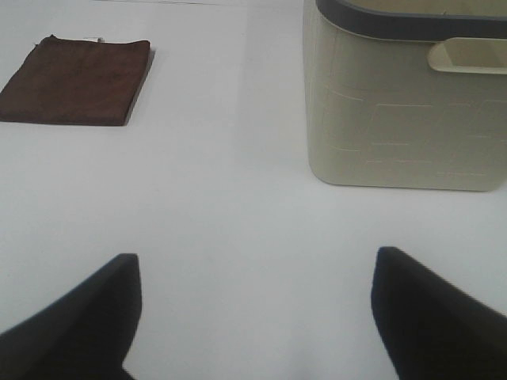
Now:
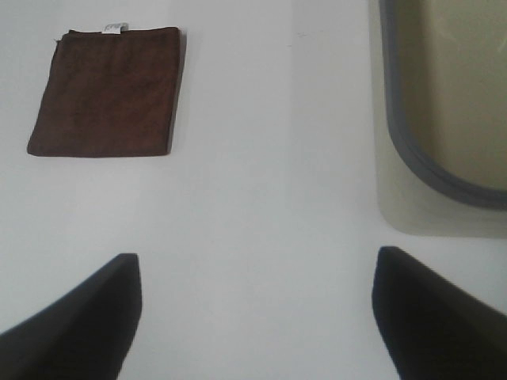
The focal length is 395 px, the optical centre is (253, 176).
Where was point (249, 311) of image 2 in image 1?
[190, 248]
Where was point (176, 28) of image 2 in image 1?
[148, 42]
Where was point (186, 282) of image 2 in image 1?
[127, 223]
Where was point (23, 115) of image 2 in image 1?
out of view
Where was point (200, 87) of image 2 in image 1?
[162, 84]
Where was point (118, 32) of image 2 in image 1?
[95, 40]
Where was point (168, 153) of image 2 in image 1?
[125, 124]
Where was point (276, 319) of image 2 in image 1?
[216, 254]
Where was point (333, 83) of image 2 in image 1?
[276, 89]
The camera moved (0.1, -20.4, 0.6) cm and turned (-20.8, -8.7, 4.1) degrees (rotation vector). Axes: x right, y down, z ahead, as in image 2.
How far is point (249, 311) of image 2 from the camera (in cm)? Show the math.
In image 1: (190, 248)
Lens distortion: small
Corrected for the turn = (190, 248) rotated by (20.8, 8.7, -4.1) degrees = (251, 105)
Parallax in y = 105 - 311 = -206 px
Pixels from centre = 105 - 176 = -71 px
Depth = (focal length * move down - pixels from centre * move ahead) / parallax = (395 * (-20.4) - (-71) * 0.6) / (-206) = (-8058 - (-42.6)) / (-206) = -8015.4 / (-206) = 38.9 cm
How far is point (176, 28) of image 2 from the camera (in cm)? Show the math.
In image 1: (148, 42)
Lens distortion: small
Corrected for the turn = (148, 42) rotated by (20.8, 8.7, -4.1) degrees = (179, -133)
Parallax in y = -133 - 28 = -161 px
Pixels from centre = -133 - 176 = -309 px
Depth = (focal length * move down - pixels from centre * move ahead) / parallax = (395 * (-20.4) - (-309) * 0.6) / (-161) = (-8058 - (-185.4)) / (-161) = -7872.6 / (-161) = 48.9 cm
